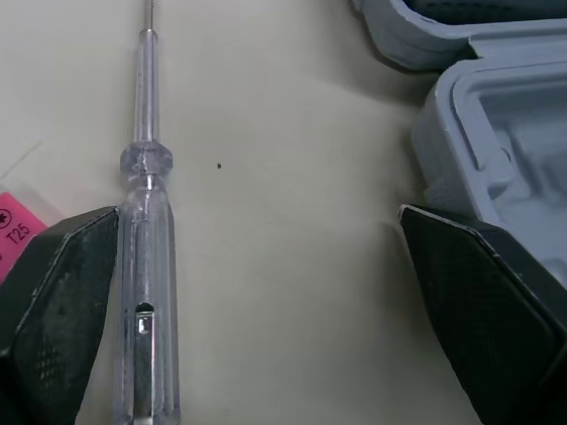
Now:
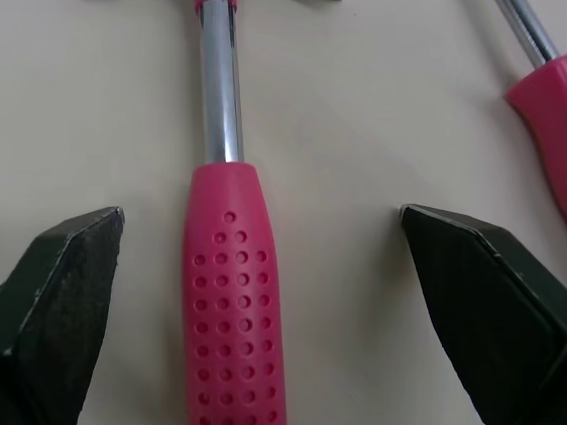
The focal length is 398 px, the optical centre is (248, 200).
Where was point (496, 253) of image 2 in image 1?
on the gripper
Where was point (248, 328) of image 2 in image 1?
moved
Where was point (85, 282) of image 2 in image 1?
on the gripper
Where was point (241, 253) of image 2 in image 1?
moved
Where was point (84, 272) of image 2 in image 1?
on the gripper
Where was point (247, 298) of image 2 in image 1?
moved
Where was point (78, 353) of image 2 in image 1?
on the gripper
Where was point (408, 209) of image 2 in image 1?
on the gripper
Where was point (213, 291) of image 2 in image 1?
moved
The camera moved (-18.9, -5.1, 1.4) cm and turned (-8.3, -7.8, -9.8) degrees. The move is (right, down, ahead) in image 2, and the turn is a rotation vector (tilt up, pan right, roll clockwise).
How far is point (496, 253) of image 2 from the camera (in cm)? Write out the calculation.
Match in image 1: it moves with the camera, so can't triangulate
Depth by eye ≈ 6.5 cm
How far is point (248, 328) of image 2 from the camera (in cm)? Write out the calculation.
Match in image 1: it moved, so can't triangulate
Depth by eye ≈ 8.0 cm
